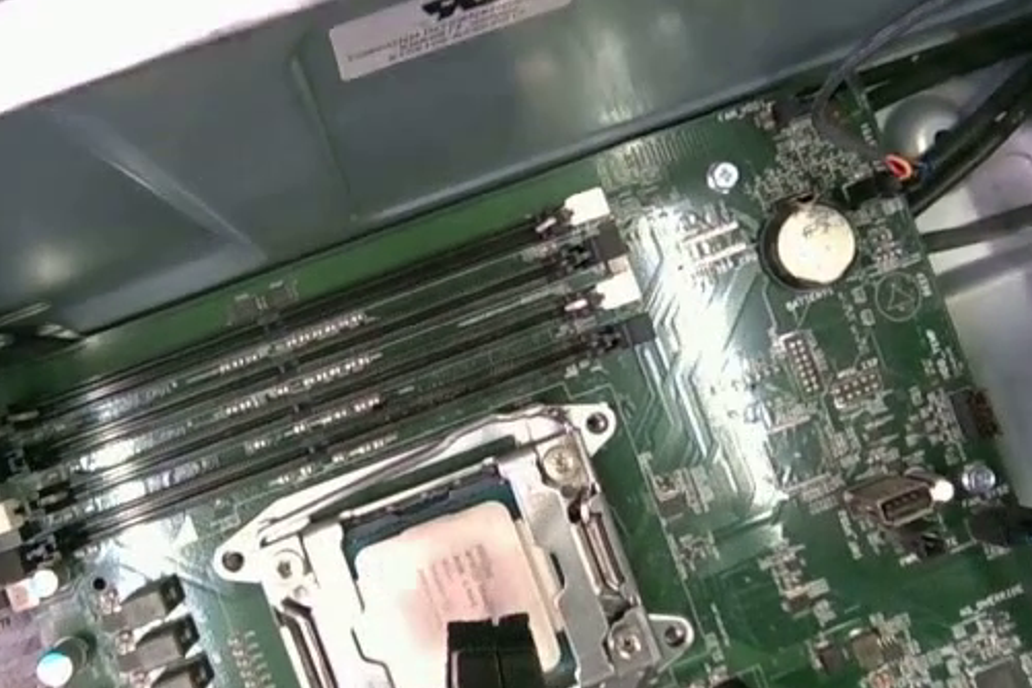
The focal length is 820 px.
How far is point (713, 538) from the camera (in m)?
0.203
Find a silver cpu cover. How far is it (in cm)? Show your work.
Pixel: (478, 526)
Opposite edges: (271, 602), (617, 538)
Size in the image = √((617 − 271)² + (602 − 538)²) = 352 px
True size ≈ 8.4 cm
Distance = focal length × true size ÷ size in the image = 820 × 8.4 ÷ 352 = 19.6 cm
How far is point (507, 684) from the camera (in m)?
0.127
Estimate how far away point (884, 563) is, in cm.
20.5
